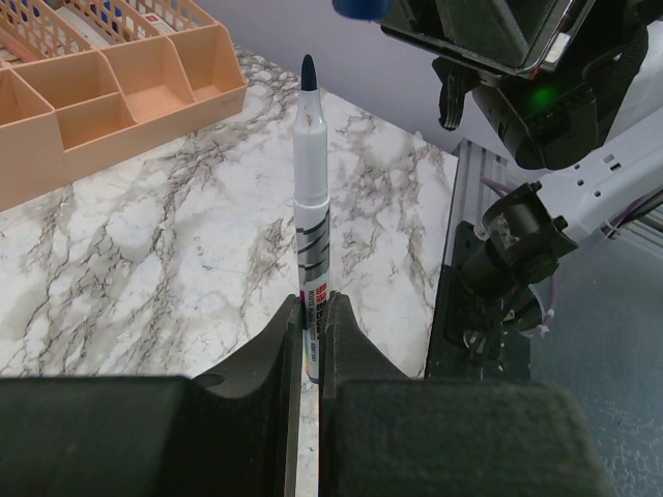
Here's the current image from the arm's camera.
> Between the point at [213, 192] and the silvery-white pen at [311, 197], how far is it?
0.384m
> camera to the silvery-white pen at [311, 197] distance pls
0.107m
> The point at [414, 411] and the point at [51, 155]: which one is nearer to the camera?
the point at [414, 411]
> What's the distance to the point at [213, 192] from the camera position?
0.462m
